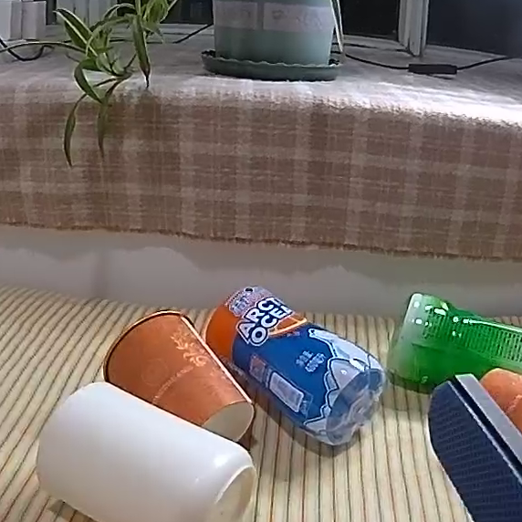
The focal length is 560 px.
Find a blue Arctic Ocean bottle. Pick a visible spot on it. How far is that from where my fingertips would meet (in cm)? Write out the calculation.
Where the fingertips would meet: pixel (189, 362), depth ≈ 13.1 cm
Blue Arctic Ocean bottle: pixel (304, 365), depth ≈ 33.8 cm
Ahead = object depth − fingertip depth = 33.8 − 13.1 = 20.7 cm
Right of the fingertips ≈ 7.2 cm
Down from the fingertips ≈ 5.9 cm
Straight-line distance = √(ahead² + right² + down²) = √(20.7² + 7.2² + 5.9²) = 22.7 cm
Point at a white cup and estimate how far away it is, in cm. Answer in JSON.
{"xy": [144, 470], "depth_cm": 24.3}
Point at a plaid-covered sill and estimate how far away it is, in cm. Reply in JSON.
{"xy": [327, 178], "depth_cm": 46.9}
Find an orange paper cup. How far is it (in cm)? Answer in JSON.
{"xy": [176, 374], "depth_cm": 32.8}
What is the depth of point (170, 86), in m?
0.47
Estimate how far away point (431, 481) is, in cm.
30.5
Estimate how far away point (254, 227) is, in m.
0.49
